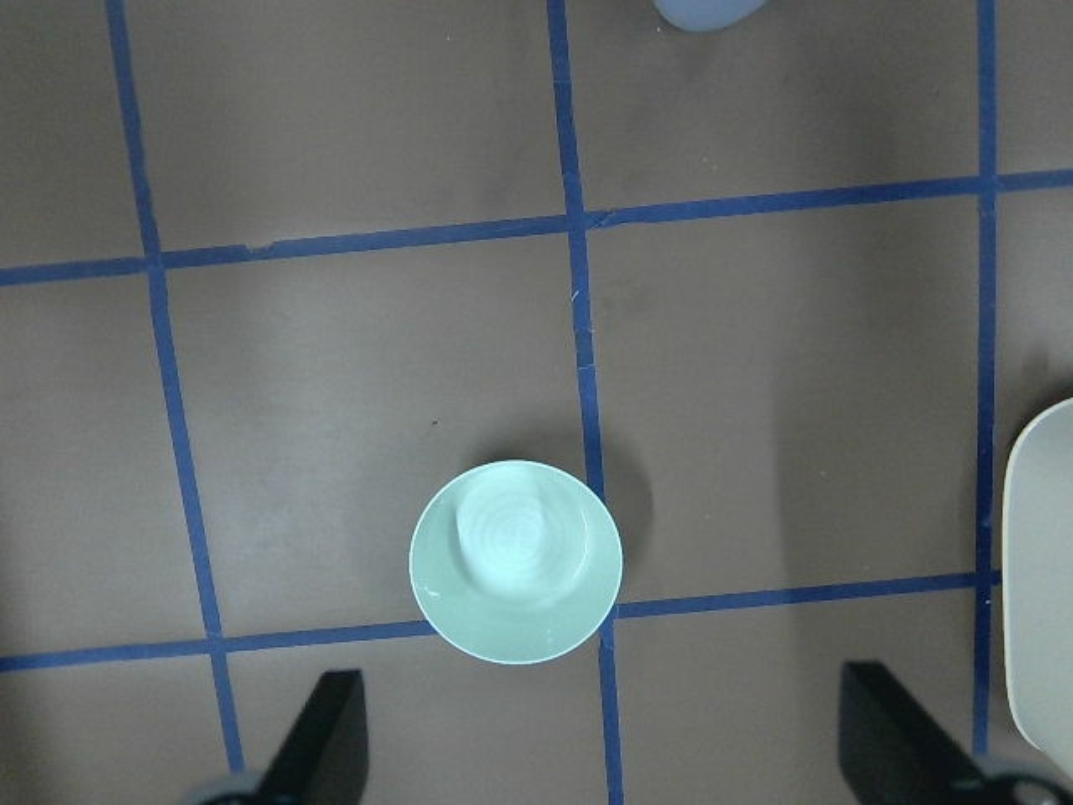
Input: How much is the width of the mint-green bowl in centimeters? Answer in JSON.
Output: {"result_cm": 12.0}
Input: Guess how far the mint-green bowl is from the lens. Answer in centimeters. Answer in JSON.
Output: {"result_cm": 47.6}
